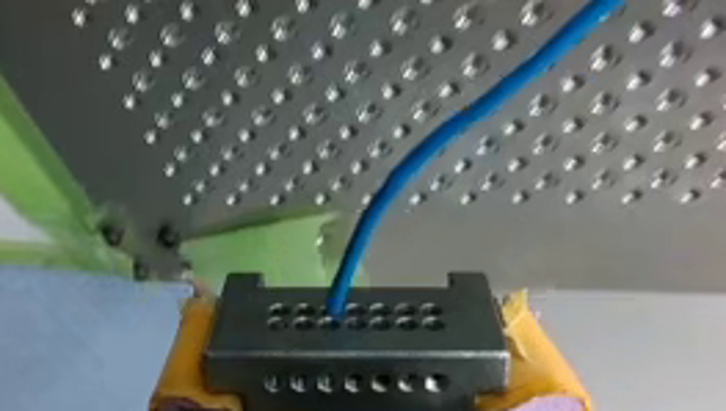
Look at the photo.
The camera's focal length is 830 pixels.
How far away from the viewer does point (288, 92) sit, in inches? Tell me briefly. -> The camera sees point (288, 92) at a depth of 11.9 inches.
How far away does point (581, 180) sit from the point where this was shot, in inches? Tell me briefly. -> Point (581, 180) appears at a camera distance of 12.4 inches.
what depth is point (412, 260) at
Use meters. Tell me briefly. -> From the lens, point (412, 260) is about 0.376 meters away.
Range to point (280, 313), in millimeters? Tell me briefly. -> Point (280, 313) has a depth from the camera of 116 millimeters.
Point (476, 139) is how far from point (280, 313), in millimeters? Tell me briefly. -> The distance of point (280, 313) from point (476, 139) is about 200 millimeters.
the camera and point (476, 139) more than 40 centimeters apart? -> No.
